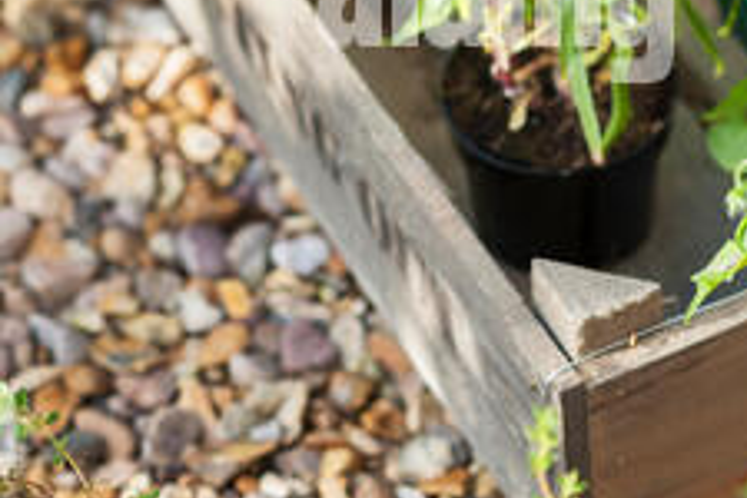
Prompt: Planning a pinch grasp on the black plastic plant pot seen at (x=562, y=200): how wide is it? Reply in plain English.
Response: The black plastic plant pot seen at (x=562, y=200) is approximately 0.11 metres in width.

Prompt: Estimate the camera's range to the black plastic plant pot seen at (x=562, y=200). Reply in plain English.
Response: The range from the camera to the black plastic plant pot seen at (x=562, y=200) is 1.36 metres.

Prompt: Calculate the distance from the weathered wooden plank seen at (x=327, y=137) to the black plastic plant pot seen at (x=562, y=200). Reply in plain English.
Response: The actual distance between the weathered wooden plank seen at (x=327, y=137) and the black plastic plant pot seen at (x=562, y=200) is close to 0.12 metres.

